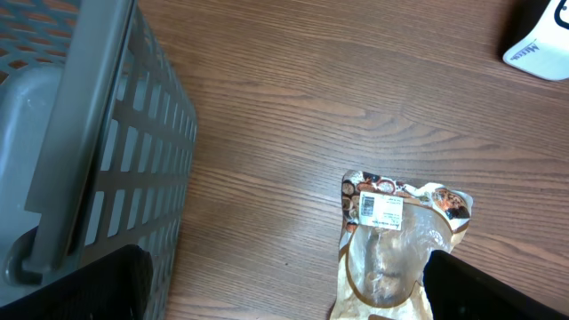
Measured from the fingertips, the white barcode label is 0.27 m away.
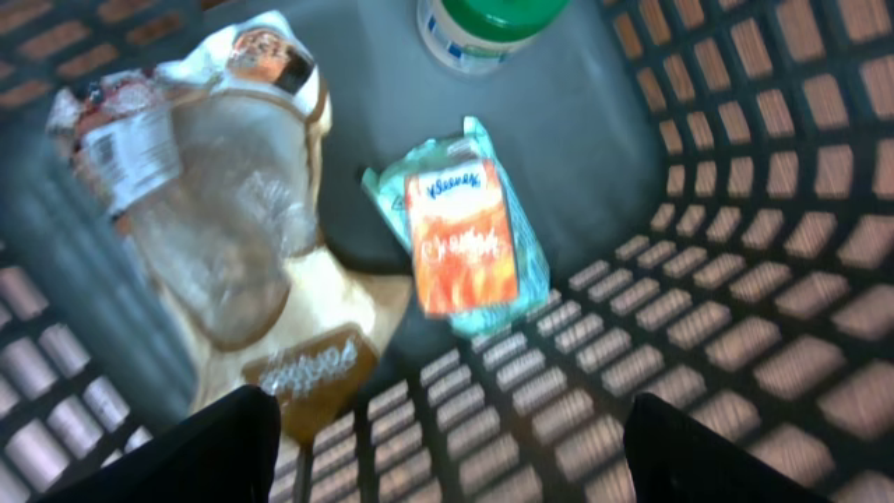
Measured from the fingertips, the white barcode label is 0.21 m away.
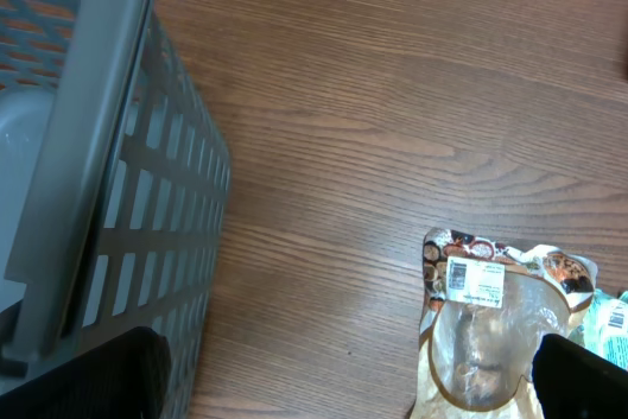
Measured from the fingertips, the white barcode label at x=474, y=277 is 0.27 m away.
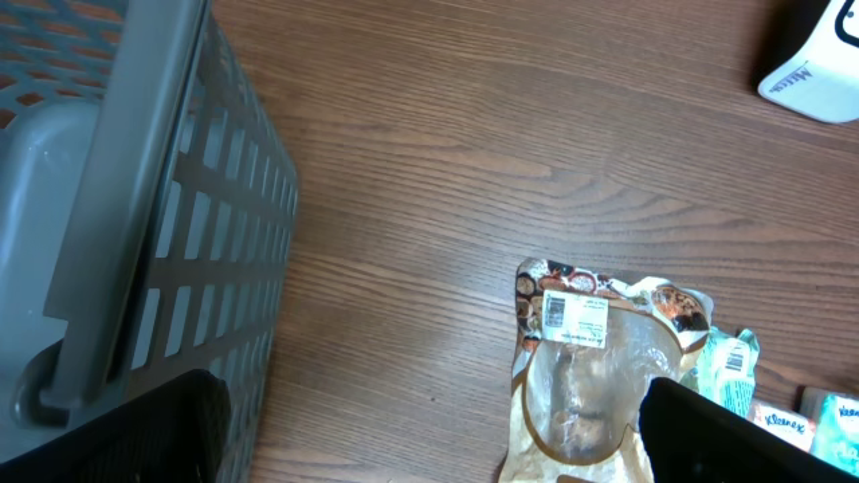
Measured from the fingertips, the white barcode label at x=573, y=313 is 0.27 m away.
